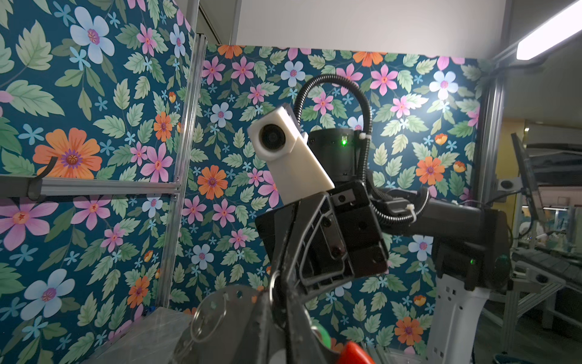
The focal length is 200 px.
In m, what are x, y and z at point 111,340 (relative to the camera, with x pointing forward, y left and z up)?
(0.556, 0.458, -0.400)

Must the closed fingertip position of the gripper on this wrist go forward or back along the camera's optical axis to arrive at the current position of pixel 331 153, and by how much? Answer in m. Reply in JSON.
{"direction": "forward", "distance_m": 0.144}

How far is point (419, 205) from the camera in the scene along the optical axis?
273 mm

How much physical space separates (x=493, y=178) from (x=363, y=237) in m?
0.755

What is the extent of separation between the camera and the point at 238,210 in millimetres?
757

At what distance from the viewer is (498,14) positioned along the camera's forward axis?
2.237ft

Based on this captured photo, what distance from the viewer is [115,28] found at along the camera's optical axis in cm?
47.0

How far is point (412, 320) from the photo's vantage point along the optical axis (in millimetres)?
677

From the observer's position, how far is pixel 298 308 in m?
0.075

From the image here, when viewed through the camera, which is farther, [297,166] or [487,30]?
[487,30]

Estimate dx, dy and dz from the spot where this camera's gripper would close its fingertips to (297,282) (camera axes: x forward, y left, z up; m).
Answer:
(0.016, -0.011, 0.001)

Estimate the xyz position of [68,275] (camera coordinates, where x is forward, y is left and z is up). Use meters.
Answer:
(0.447, 0.465, -0.188)

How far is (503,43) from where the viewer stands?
0.676m

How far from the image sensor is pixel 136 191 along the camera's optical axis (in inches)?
22.49

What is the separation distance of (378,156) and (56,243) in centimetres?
87.5

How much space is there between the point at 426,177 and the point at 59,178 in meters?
0.965

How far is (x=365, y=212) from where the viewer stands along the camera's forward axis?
166 mm

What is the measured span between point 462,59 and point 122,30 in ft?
3.286

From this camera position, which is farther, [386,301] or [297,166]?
[386,301]

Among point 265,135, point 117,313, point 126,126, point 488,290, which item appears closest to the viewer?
point 265,135

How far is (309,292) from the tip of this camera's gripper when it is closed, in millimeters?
35

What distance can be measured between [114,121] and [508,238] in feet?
2.726

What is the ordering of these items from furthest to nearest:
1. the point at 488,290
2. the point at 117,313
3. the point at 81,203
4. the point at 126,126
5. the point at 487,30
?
the point at 487,30
the point at 117,313
the point at 126,126
the point at 81,203
the point at 488,290

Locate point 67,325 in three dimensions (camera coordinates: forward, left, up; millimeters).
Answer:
(456, 477, -299)

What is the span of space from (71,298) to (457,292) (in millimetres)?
798

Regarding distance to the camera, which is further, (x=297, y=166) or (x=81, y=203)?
(x=81, y=203)

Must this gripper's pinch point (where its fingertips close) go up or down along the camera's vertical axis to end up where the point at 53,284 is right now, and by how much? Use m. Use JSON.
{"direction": "down", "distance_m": 0.145}
